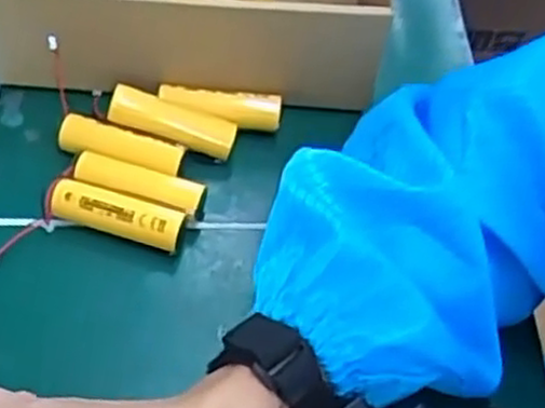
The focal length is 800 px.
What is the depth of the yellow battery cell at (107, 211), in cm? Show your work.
Edge pixels: (46, 195), (180, 235)
Physical size ≈ 7.5 cm
Size in pixels = √((180 - 46)² + (235 - 195)²) = 140 px
Distance from the camera = focal length × physical size / size in pixels = 800 × 7.5 / 140 = 42.9 cm
